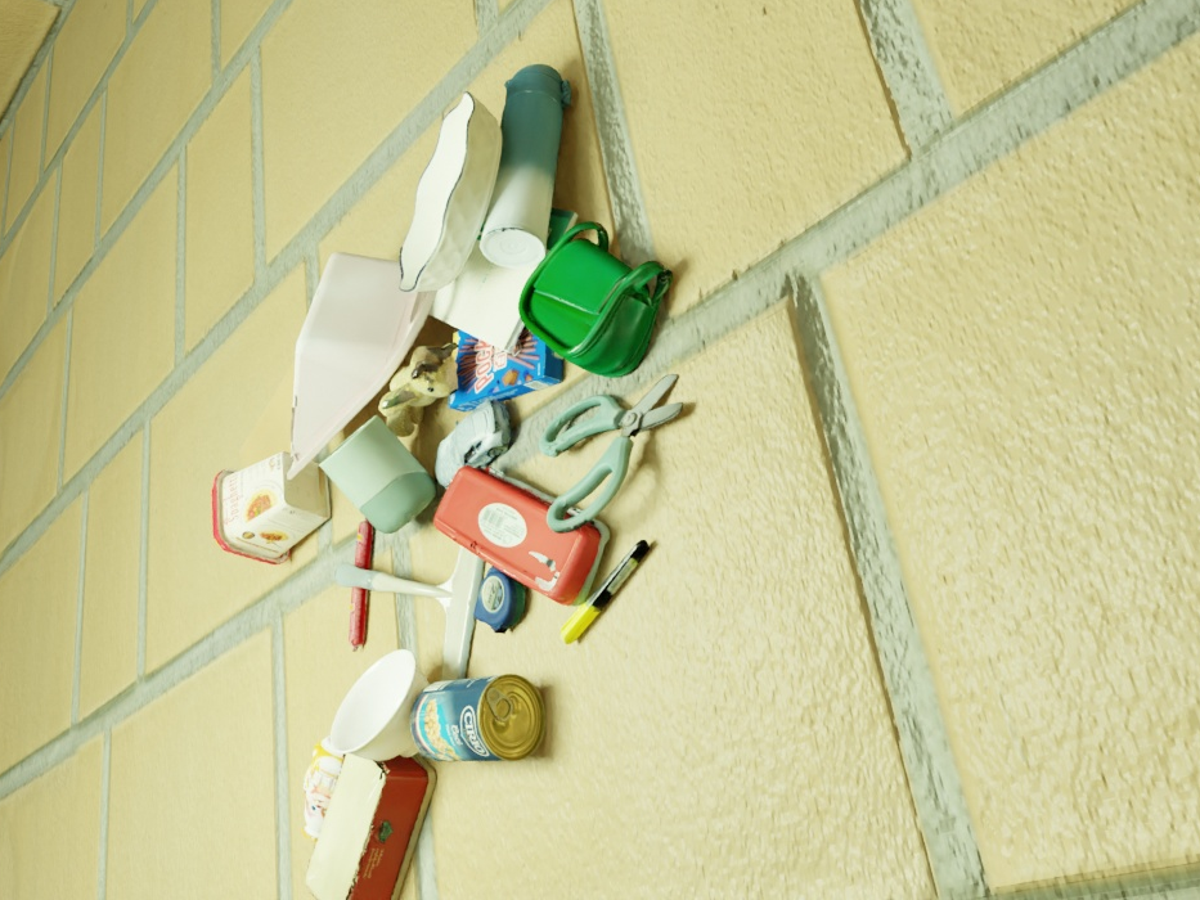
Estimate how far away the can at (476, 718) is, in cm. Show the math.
Edges: (409, 721), (544, 716)
True size across the line of sight ≈ 12.3 cm
Apparent size = √((544 − 409)² + (721 − 716)²) = 135 px
Focal length ≈ 1180 px
Depth = focal length × true size / apparent size = 1180 × 12.3 / 135 = 107.5 cm
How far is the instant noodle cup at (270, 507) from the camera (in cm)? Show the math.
Edges: (212, 507), (330, 507)
True size across the line of sight ≈ 14.7 cm
Apparent size = 330 − 212 = 118 px
Depth = focal length × true size / apparent size = 1180 × 14.7 / 118 = 147.0 cm
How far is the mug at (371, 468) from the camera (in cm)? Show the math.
Edges: (345, 439), (415, 519)
True size across the line of sight ≈ 11.4 cm
Apparent size = √((415 − 345)² + (519 − 439)²) = 106 px
Depth = focal length × true size / apparent size = 1180 × 11.4 / 106 = 126.9 cm
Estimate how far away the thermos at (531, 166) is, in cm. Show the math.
Edges: (542, 64), (509, 268)
True size across the line of sight ≈ 20.6 cm
Apparent size = √((542 − 509)² + (268 − 64)²) = 207 px
Depth = focal length × true size / apparent size = 1180 × 20.6 / 207 = 117.4 cm
